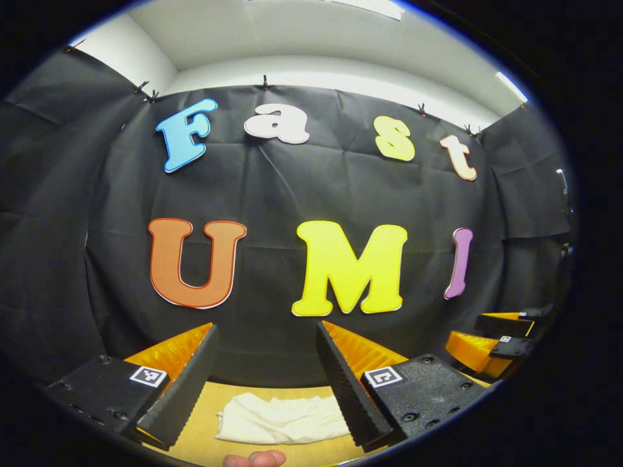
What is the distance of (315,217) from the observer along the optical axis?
57.9cm

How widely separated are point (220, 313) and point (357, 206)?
1.732ft

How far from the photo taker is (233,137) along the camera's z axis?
561 millimetres

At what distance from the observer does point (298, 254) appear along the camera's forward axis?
0.56 meters

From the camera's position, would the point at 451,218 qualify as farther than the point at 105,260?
Yes

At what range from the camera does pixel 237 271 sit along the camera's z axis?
20.49 inches

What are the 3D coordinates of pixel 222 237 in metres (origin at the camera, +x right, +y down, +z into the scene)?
(-0.239, 0.012, 0.523)

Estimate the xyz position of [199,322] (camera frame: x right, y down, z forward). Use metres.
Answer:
(-0.306, 0.288, 0.474)

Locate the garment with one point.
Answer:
(281,419)

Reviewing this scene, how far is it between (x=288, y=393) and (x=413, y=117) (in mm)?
1376

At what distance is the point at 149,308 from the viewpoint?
1.430 feet

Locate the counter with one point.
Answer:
(197, 434)

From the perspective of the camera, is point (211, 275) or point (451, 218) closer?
point (211, 275)

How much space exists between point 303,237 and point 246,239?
0.15 metres

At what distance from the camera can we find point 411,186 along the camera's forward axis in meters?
0.67

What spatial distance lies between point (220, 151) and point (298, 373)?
2.782 feet

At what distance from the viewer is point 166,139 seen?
1.678 ft

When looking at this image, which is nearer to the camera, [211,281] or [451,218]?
[211,281]

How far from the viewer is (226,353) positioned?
0.48 meters
